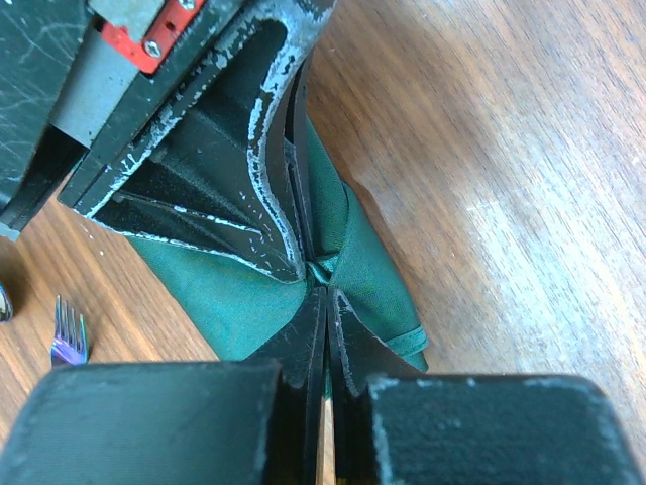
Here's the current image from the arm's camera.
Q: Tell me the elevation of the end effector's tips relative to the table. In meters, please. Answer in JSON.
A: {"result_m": 0.027}
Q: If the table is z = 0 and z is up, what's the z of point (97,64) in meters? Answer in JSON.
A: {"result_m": 0.113}
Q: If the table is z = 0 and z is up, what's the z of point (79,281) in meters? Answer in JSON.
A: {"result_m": 0.000}
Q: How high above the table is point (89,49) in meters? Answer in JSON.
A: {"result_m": 0.115}
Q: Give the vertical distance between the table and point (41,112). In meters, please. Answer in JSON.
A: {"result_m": 0.111}
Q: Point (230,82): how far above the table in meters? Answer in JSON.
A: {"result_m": 0.090}
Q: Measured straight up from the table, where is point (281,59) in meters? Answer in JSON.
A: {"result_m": 0.105}
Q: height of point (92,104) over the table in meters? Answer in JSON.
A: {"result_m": 0.108}
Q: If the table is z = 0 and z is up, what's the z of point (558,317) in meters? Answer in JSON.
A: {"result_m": 0.000}
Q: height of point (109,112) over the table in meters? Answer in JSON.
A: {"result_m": 0.107}
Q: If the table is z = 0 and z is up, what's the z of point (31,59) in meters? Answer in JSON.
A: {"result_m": 0.117}
